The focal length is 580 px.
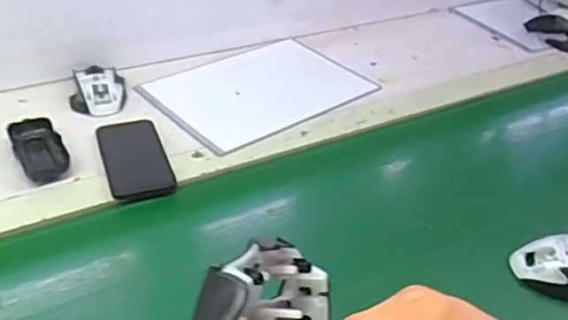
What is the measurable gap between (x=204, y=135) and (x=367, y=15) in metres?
0.453

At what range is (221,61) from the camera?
3.000 ft

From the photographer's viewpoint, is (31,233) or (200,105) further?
(200,105)

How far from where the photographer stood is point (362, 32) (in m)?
1.019

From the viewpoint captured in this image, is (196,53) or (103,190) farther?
(196,53)

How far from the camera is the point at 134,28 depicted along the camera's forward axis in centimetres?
83.1

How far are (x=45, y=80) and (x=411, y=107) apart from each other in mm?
524

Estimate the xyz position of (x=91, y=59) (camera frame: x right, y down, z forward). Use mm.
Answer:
(-275, -143, 826)

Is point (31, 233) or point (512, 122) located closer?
point (31, 233)

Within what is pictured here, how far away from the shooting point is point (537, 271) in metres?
0.591

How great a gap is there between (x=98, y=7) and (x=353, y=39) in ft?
1.406

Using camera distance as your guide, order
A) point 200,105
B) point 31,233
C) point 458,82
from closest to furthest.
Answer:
point 31,233, point 200,105, point 458,82

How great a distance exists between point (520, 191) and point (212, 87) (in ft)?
2.047

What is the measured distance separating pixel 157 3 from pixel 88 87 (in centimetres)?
16.2

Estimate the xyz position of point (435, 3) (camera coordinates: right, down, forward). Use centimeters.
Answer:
(28.7, -29.5, 109.4)

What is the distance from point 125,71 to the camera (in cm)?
85.2

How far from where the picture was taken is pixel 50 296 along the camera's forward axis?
544mm

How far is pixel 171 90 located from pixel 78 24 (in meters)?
0.153

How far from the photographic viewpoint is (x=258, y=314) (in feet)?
0.773

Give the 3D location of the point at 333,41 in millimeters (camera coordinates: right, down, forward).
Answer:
(86, -204, 1001)

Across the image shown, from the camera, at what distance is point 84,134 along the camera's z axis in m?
0.727

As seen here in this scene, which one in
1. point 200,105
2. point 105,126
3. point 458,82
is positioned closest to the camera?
point 105,126

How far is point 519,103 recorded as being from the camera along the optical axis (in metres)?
1.018
